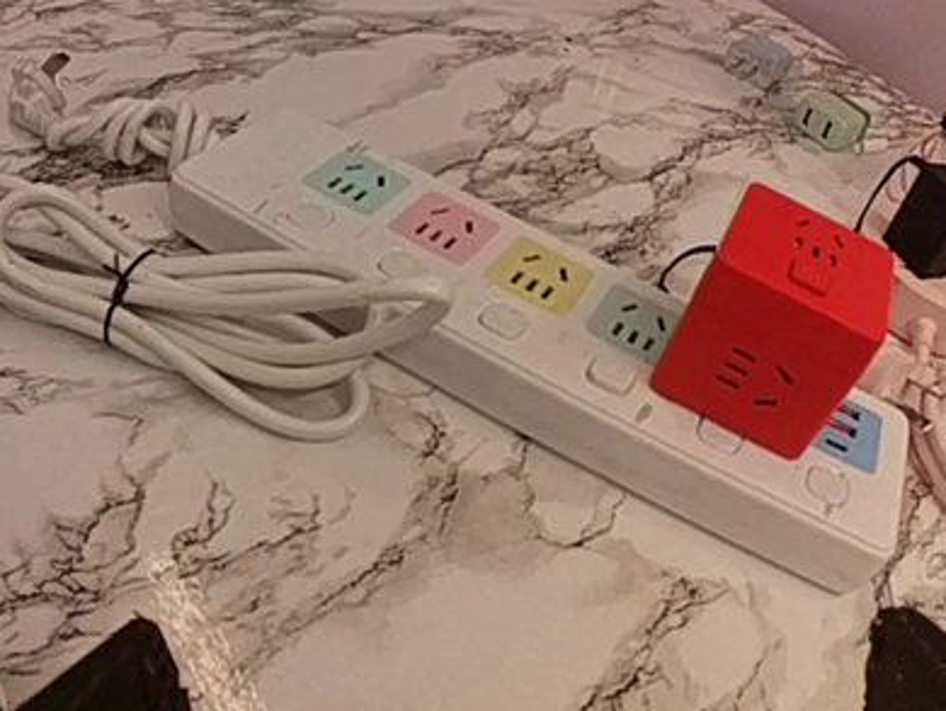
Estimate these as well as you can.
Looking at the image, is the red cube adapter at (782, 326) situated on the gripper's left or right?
Right.
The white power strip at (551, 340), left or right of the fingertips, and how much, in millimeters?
Right: 11 mm.
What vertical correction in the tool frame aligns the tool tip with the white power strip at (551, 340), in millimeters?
Down: 59 mm.
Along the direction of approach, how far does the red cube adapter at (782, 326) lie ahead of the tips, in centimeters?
Approx. 14.4 cm.
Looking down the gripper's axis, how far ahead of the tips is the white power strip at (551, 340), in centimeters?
Approx. 18.0 cm.
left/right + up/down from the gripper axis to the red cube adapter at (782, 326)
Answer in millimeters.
Right: 79 mm, down: 34 mm.
